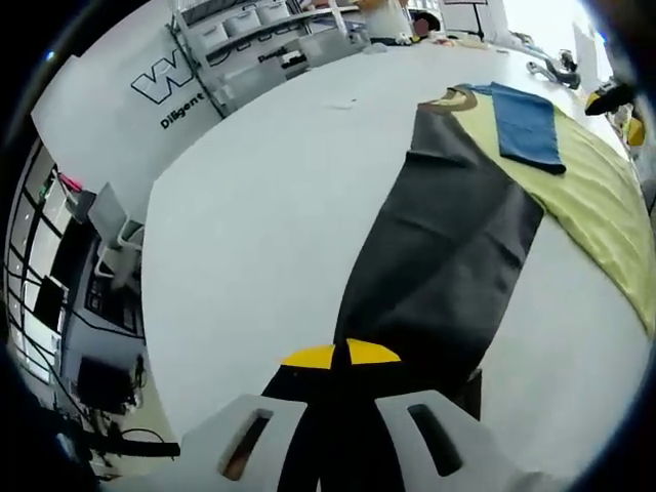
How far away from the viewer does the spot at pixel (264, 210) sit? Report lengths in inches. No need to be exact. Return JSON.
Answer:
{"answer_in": 9}
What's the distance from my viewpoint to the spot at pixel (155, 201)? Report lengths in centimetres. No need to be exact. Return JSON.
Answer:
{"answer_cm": 43}
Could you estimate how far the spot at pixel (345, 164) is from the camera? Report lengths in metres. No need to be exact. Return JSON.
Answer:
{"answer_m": 0.22}
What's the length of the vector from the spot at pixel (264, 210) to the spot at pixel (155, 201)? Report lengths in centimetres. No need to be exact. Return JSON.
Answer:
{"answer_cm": 47}
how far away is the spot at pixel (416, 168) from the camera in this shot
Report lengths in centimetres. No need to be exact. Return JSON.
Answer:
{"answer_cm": 18}
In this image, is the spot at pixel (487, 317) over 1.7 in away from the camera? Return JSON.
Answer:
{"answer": true}
